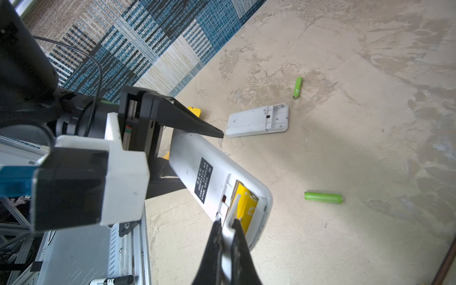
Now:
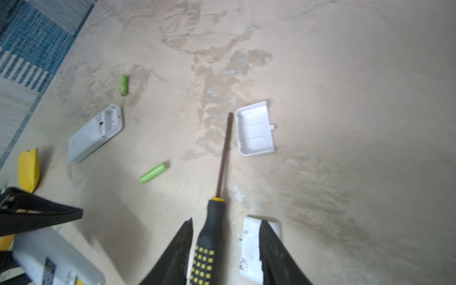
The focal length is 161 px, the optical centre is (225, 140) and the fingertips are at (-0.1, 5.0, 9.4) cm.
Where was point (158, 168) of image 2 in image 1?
[333, 197]
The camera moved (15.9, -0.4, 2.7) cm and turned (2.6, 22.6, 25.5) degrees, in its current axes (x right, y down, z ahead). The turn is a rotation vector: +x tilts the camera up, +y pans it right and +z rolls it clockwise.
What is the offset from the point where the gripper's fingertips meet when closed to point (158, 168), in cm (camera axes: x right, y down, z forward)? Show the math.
In image 1: (333, 197)
Lens distortion: small
Without the rotation = (333, 197) rotated by (-2.6, -22.6, -25.5) degrees = (272, 163)
Parallax in x = 272 - 158 = 114 px
Pixels from centre = 272 - 225 = 47 px
Depth = (focal length × move right - pixels from centre × move ahead) / parallax = (161 × 15.9 - 47 × 2.7) / 114 = (2559.9 - 126.9) / 114 = 2433 / 114 = 21.3 cm
Right of the camera ≈ -8.9 cm
Down from the camera ≈ 3.5 cm
Offset = (right, down, depth) - fingertips = (-8.9, 3.5, 21.3) - (-0.1, 5.0, 9.4) = (-8.8, -1.5, 11.9) cm
Would the fingertips close on that exact spot? no
